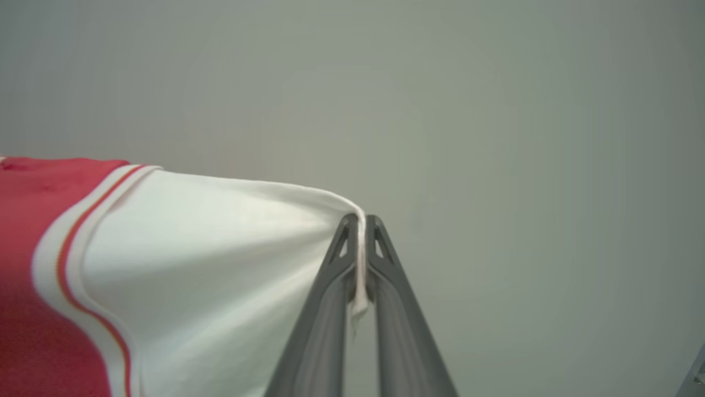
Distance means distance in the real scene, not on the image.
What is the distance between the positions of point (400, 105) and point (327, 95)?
7.7cm

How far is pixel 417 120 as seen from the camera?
0.283m

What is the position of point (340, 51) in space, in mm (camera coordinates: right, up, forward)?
(-12, 148, 271)

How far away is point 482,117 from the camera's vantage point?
27.9 centimetres

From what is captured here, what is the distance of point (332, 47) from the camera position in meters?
0.270

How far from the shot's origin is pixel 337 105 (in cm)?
28.2

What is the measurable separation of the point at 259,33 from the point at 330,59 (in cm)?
7.4

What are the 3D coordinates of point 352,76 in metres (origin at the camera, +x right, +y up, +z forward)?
(0.001, 0.124, 0.276)

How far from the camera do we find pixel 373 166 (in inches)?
11.67

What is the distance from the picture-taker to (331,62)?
0.895ft

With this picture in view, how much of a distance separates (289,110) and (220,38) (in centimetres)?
9.7

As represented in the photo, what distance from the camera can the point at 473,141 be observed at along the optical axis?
0.284 metres

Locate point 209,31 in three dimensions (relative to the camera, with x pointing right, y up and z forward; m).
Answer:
(-0.143, 0.167, 0.265)

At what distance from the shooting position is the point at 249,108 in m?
0.285

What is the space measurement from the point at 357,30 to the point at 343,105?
7.4 centimetres

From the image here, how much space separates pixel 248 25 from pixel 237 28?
0.011 meters

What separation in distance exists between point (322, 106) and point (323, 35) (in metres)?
0.069

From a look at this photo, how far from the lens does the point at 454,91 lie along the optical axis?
0.275 m
